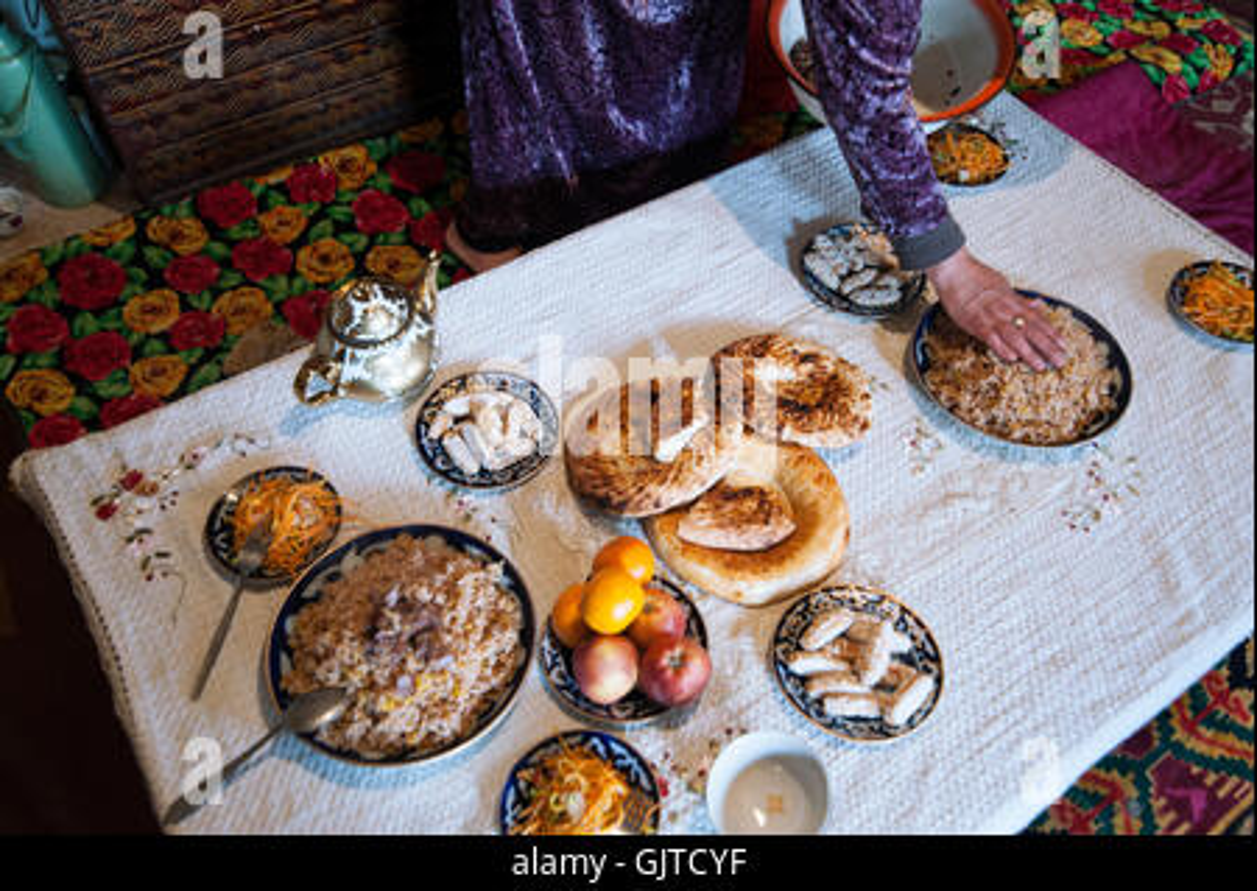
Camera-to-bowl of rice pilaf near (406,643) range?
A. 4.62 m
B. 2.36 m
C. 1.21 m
C. 1.21 m
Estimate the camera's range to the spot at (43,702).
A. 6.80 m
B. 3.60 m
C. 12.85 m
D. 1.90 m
D. 1.90 m
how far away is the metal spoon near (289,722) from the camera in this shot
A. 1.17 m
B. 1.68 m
A. 1.17 m
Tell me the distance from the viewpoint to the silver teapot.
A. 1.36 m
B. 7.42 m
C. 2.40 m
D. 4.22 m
A. 1.36 m
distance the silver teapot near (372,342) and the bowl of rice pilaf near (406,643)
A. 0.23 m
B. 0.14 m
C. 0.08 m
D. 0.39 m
D. 0.39 m
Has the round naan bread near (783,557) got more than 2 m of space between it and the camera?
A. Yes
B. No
B. No
